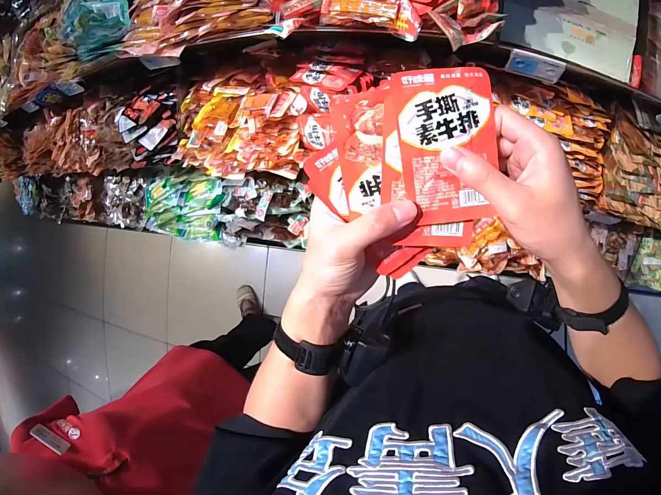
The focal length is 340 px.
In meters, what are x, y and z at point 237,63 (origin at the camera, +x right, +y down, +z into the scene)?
(-0.204, -0.374, 0.607)

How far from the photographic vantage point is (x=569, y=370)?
0.839 ft

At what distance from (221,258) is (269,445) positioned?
1.438 metres

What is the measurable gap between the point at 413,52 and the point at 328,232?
44.6cm

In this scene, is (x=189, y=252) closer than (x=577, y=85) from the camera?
No

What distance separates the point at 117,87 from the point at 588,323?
1050 mm

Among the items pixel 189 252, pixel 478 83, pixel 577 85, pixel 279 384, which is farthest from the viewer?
pixel 189 252

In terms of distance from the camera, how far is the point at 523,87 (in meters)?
0.493

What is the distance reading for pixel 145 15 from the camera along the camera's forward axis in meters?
0.405

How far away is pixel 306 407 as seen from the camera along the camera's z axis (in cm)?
32.6

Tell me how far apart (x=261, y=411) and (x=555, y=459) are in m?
0.281

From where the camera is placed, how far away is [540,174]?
0.188 m

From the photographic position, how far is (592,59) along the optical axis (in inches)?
14.54

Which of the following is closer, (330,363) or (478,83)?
(478,83)

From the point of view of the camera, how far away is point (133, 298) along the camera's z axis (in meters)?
1.765

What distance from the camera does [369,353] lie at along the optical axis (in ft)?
0.998

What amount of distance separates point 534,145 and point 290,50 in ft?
1.719

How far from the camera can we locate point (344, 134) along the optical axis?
230mm

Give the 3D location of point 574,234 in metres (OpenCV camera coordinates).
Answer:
(0.164, -0.011, 0.189)

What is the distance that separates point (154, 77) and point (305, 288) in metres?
0.687

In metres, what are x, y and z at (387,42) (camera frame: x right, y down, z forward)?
(0.085, -0.362, 0.514)

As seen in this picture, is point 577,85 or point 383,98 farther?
point 577,85

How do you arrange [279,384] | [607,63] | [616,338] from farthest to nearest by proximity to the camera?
1. [607,63]
2. [279,384]
3. [616,338]
